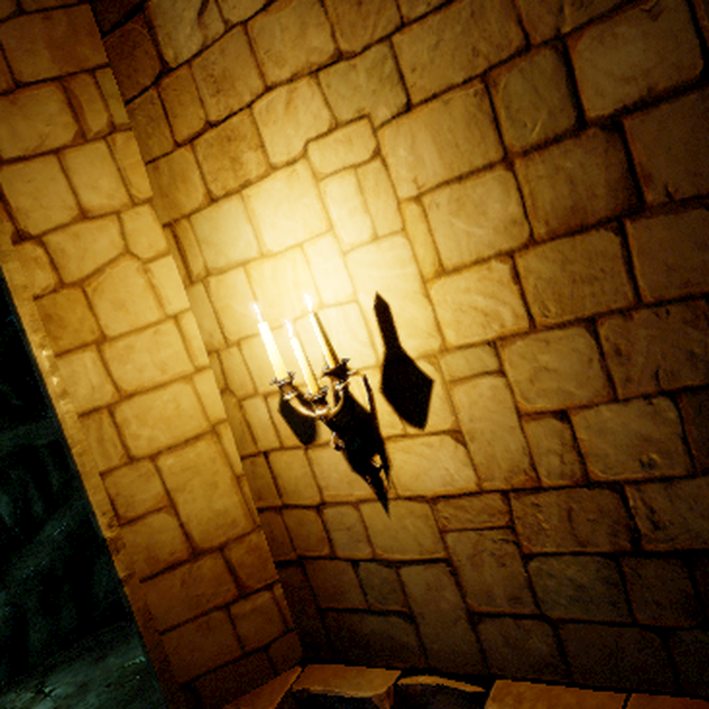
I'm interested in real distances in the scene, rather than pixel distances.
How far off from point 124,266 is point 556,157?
7.85ft

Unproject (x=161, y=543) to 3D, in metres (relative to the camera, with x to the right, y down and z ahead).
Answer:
(-1.04, 1.04, 3.73)

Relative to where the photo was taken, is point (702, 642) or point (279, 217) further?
point (279, 217)

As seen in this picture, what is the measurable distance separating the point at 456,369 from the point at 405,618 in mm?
1482

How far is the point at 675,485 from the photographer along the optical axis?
2267 millimetres

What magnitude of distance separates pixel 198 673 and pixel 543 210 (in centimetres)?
327

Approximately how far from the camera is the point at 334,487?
3350 mm

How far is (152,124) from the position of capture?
3319 millimetres

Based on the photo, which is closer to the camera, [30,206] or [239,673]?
[30,206]

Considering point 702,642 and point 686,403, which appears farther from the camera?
point 702,642

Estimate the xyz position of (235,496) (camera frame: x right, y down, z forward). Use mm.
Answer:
(-654, 805, 3751)

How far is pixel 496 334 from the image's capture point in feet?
8.23

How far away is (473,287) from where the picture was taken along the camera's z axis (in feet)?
8.23

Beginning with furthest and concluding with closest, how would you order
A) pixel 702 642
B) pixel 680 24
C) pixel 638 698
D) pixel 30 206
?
pixel 30 206, pixel 638 698, pixel 702 642, pixel 680 24

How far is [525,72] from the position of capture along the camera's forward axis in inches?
83.5

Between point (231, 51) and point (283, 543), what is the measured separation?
264cm

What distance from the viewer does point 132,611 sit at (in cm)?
370

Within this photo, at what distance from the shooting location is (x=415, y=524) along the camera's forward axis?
311 centimetres

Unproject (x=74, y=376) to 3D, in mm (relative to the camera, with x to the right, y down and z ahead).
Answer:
(-1460, 105, 3563)

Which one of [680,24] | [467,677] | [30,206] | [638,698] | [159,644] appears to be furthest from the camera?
[159,644]

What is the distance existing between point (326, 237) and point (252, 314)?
67cm

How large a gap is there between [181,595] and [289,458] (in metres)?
1.06

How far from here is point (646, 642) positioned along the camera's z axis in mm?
2554
